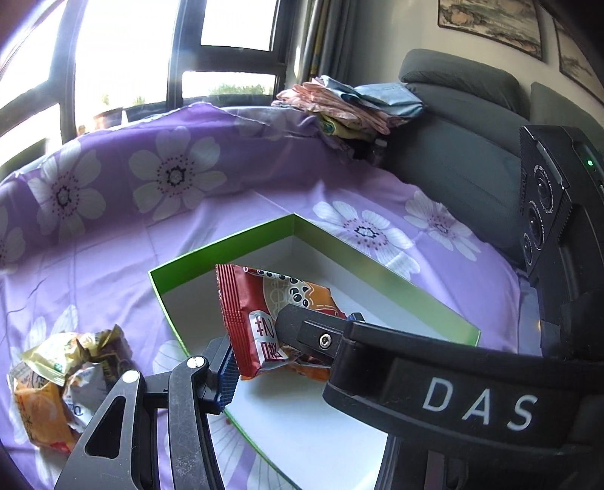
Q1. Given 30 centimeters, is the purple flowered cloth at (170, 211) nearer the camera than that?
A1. No.

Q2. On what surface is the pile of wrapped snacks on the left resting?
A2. The pile is resting on a purple cloth with a pattern of white flowers.

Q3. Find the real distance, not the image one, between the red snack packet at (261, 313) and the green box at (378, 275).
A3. About 16.8 centimeters.

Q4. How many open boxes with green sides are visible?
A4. There is one open box with green sides.

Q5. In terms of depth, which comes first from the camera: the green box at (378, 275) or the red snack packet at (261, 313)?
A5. The red snack packet.

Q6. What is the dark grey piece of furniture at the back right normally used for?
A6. It is normally used for sitting or reclining on.

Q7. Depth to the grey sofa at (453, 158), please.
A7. About 57.0 centimeters.

